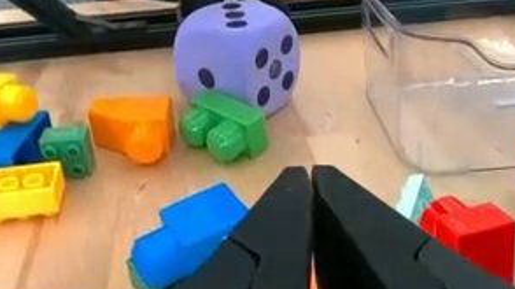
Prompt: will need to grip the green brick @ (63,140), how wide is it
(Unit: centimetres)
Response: 3.3

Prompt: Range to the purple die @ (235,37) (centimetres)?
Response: 43.2

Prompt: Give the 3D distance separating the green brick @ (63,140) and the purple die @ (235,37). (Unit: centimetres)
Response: 14.5

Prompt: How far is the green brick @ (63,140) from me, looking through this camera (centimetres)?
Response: 39.2

